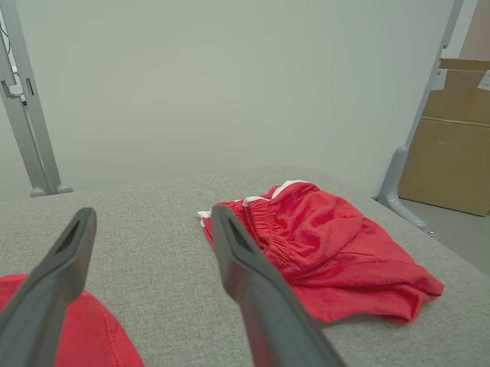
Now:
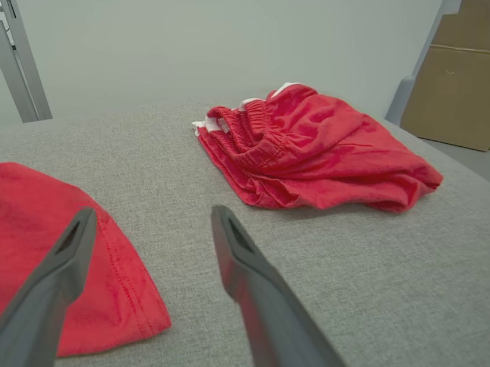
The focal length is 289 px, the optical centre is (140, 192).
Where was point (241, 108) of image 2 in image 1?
[244, 203]
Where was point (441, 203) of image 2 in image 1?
[444, 310]
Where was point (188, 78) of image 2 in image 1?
[191, 149]
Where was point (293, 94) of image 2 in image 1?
[293, 193]
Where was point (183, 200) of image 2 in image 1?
[191, 303]
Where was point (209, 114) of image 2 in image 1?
[215, 206]
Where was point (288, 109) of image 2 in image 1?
[290, 207]
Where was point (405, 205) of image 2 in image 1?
[409, 318]
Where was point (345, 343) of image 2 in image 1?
out of view
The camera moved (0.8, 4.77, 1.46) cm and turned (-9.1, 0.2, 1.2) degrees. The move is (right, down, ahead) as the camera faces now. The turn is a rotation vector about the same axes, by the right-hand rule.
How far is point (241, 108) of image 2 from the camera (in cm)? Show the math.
Same point in image 1: (244, 203)
Lens distortion: small
Corrected for the turn = (244, 203) rotated by (9.1, -0.2, -1.2) degrees = (243, 155)
Shift in y = 155 − 108 = 47 px
Pixels from centre = 155 − 192 = -37 px
Depth = (focal length × move down − pixels from centre × move ahead) ÷ shift = (289 × 4.77 − (-37) × 1.46) ÷ 47 = (1378.53 − (-54.02)) ÷ 47 = 1432.55 ÷ 47 = 30.5 cm
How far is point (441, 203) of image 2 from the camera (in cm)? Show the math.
Same point in image 1: (444, 310)
Lens distortion: too large to triangulate
Depth ≈ 22.5 cm
